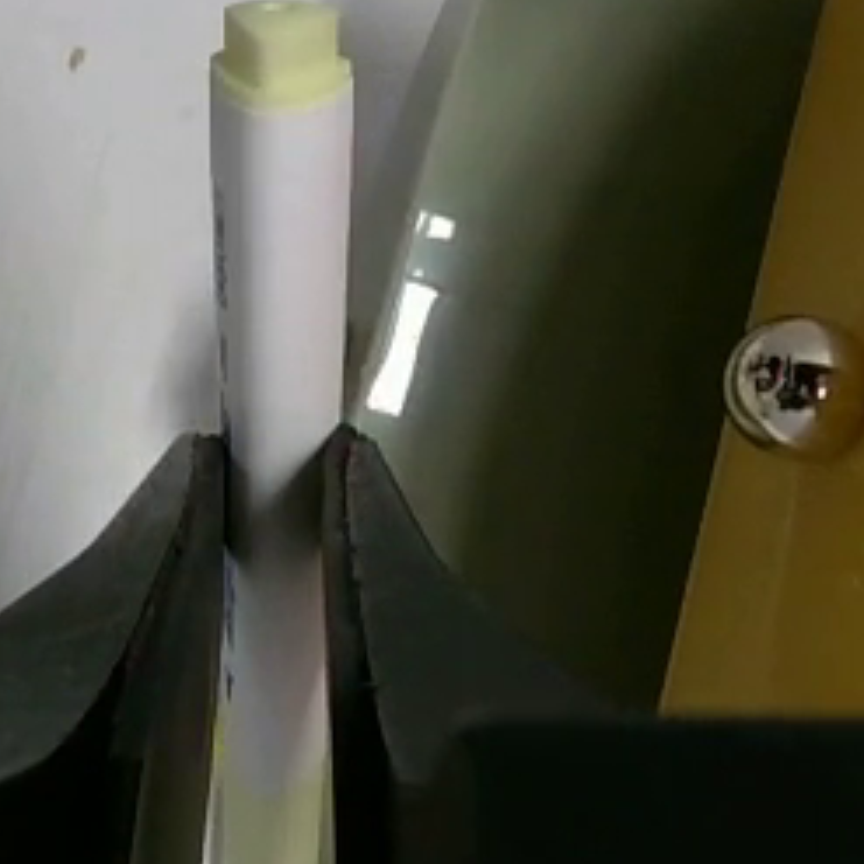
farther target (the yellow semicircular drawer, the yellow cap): the yellow semicircular drawer
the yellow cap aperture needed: 11 mm
